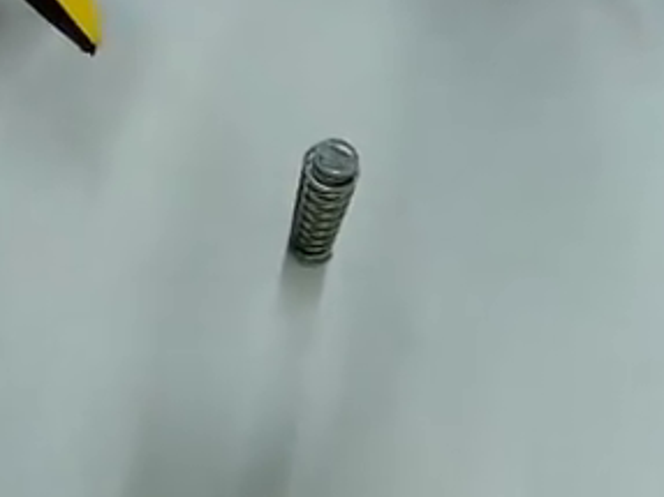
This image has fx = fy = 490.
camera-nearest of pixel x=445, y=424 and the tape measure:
no tape measure in this image
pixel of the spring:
x=322, y=202
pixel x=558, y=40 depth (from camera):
27 cm
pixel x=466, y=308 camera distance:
18 cm
